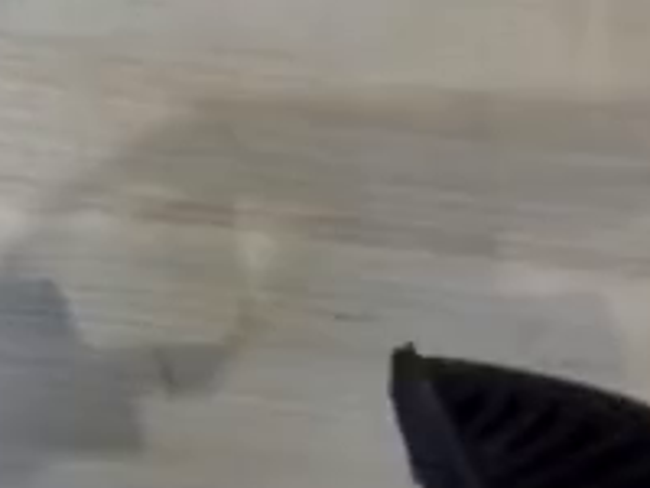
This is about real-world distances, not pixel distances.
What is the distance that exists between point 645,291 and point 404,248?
6.8cm

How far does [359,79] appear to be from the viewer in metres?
0.34

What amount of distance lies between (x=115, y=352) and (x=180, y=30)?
92mm

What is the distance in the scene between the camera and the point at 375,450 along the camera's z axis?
343 mm

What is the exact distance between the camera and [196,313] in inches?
13.16

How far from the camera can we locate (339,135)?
33.8 centimetres

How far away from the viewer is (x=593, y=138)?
1.143ft

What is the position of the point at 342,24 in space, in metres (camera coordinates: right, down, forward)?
(0.004, -0.061, 0.337)

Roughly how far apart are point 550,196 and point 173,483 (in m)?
0.13

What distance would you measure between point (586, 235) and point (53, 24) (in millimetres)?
160

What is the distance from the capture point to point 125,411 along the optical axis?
332 mm

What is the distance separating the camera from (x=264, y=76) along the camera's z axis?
33.4 centimetres

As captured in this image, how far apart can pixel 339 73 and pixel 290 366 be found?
0.08 metres

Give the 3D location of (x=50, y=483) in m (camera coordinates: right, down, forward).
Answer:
(-0.078, 0.068, 0.330)

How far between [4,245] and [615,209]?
0.17m

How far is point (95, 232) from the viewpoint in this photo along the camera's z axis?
329mm

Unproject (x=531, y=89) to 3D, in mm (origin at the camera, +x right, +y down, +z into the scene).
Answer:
(55, -43, 345)

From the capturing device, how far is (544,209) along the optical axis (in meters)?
0.35
